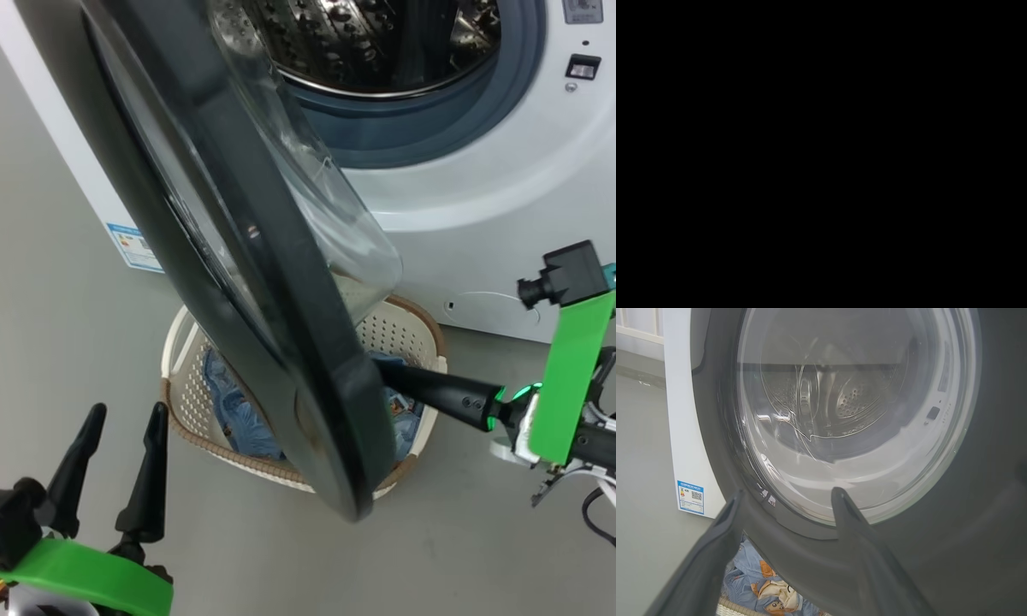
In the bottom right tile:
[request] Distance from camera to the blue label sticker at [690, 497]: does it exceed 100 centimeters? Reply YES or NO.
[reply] NO.
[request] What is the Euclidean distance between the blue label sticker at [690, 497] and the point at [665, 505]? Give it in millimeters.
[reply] 121 millimeters.
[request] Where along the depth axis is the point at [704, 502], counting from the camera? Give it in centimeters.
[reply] 51.2 centimeters.
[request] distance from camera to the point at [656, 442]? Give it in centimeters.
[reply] 71.7 centimeters.
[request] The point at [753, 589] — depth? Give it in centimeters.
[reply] 42.8 centimeters.
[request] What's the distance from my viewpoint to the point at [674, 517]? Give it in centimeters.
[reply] 53.5 centimeters.
